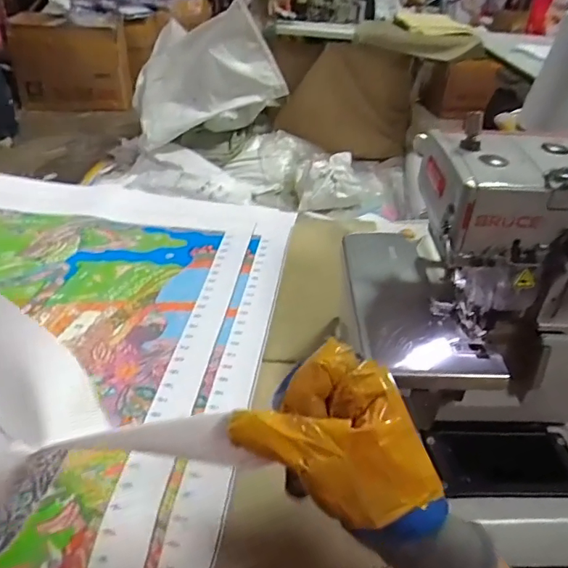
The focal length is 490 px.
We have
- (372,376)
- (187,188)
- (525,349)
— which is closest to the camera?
(372,376)

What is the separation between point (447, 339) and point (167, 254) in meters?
0.409

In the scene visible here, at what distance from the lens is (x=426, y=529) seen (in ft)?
0.753

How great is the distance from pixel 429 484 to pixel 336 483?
50 mm

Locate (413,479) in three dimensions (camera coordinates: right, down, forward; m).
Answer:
(0.062, 0.094, 0.235)

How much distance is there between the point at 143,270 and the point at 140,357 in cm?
16.4

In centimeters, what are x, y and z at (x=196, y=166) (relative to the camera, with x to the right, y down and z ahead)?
(-44.3, -60.0, 254.4)

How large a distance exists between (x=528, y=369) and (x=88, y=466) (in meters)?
0.383

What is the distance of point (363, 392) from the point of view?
24.2 cm

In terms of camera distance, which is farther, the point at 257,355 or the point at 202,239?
the point at 202,239

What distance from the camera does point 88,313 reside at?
0.575 metres

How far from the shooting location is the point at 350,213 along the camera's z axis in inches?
101.44

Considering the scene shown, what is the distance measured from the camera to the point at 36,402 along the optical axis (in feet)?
0.911

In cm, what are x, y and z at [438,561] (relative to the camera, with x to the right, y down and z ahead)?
(7.2, 12.9, 22.5)

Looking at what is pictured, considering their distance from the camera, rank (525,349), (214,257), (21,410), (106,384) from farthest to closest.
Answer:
(214,257), (106,384), (525,349), (21,410)

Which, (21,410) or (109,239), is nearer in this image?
(21,410)

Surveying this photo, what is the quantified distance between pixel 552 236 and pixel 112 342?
43.7 cm

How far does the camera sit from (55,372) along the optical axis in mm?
294

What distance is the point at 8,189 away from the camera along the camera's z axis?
34.08 inches

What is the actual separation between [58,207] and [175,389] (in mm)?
527

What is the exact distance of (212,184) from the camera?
2.617 meters

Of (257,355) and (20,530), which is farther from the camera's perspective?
(257,355)

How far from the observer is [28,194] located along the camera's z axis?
0.867m
